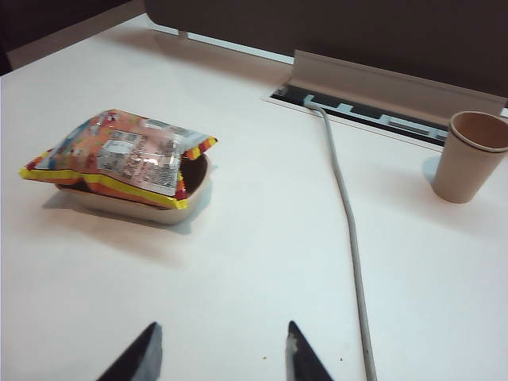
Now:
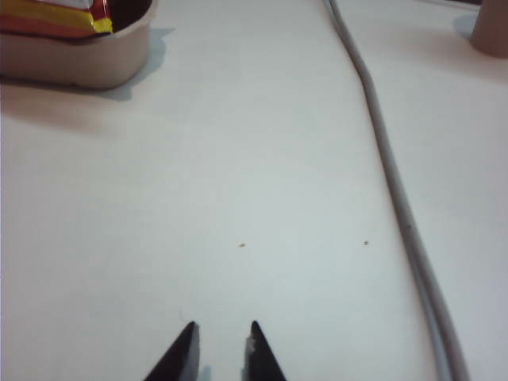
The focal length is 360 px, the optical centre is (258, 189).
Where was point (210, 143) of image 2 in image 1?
[243, 274]
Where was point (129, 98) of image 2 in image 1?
[189, 232]
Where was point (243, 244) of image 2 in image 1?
[264, 358]
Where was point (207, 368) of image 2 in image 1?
out of view
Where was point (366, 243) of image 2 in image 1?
[341, 359]
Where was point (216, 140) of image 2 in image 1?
[247, 272]
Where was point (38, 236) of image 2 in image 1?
hidden
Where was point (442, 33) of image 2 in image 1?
[411, 176]
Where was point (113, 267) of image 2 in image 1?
[187, 370]
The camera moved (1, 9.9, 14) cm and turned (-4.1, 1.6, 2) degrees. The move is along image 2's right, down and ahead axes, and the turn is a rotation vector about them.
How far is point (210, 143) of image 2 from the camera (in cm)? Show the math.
Same point in image 1: (243, 274)
Lens distortion: small
With the camera's turn undone = (243, 274) rotated by (4.1, -1.6, -2) degrees = (236, 248)
Parallax in y = 248 - 143 = 105 px
Pixels from centre = 248 - 189 = 59 px
Depth = (focal length * move down - pixels from centre * move ahead) / parallax = (360 * 9.9 - 59 * 14) / 105 = (3564 - 826) / 105 = 2738 / 105 = 26.1 cm
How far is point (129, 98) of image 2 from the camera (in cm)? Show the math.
Same point in image 1: (189, 232)
Lens distortion: small
With the camera's turn undone = (189, 232) rotated by (4.1, -1.6, -2) degrees = (180, 209)
Parallax in y = 209 - 98 = 111 px
Pixels from centre = 209 - 189 = 20 px
Depth = (focal length * move down - pixels from centre * move ahead) / parallax = (360 * 9.9 - 20 * 14) / 111 = (3564 - 280) / 111 = 3284 / 111 = 29.6 cm
